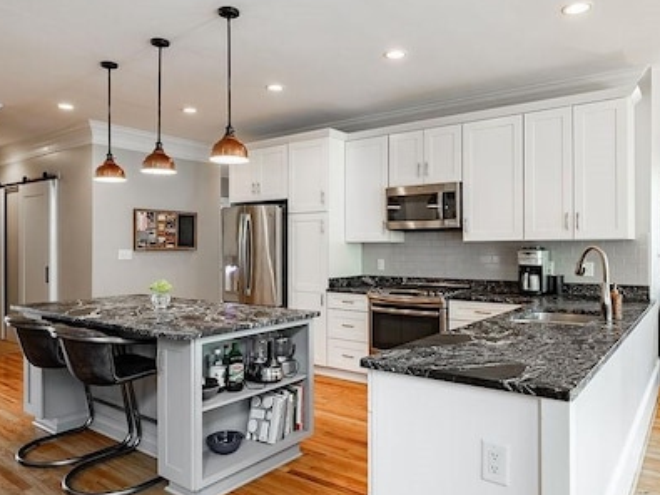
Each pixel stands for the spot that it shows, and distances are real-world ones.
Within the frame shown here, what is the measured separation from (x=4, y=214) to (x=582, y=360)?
24.4ft

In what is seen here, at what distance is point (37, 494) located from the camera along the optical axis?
8.69 ft

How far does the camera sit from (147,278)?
20.2 feet

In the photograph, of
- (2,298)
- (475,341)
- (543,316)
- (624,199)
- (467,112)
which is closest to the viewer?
(475,341)

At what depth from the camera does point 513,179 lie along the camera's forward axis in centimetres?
425

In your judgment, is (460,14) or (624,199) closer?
(460,14)

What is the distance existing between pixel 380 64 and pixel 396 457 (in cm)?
283

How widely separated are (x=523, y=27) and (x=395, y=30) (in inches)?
30.3

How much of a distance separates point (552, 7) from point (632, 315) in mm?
1828

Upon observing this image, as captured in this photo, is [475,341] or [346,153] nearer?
[475,341]

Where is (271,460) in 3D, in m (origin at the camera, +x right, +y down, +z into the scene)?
(-0.33, 1.20, 2.96)

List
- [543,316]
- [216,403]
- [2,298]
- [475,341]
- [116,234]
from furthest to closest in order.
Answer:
[2,298], [116,234], [543,316], [216,403], [475,341]

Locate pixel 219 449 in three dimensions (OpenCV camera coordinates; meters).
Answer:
(-0.58, 1.06, 2.75)

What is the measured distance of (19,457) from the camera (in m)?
3.04

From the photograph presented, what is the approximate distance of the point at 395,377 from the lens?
5.80 ft

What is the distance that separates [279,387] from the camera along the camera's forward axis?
302 cm

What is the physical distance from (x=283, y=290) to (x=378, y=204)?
1280 millimetres

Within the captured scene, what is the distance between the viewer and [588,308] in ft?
11.9

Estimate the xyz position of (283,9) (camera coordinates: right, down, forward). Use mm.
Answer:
(-253, -1300, 2821)

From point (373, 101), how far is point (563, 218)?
194 cm

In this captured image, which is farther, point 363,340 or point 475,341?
point 363,340

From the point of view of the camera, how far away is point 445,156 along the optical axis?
15.0 ft

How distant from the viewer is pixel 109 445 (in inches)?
129
